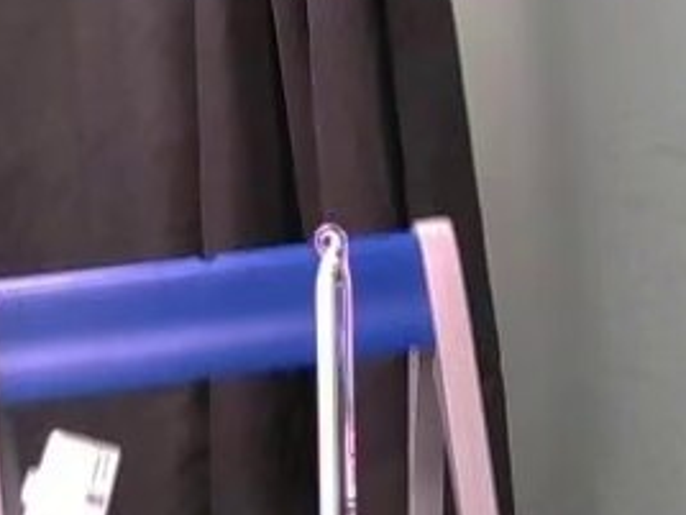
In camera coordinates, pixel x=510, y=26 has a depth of 1.311 metres.
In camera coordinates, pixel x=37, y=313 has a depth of 0.561 metres.
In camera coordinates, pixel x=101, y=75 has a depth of 1.189 metres.
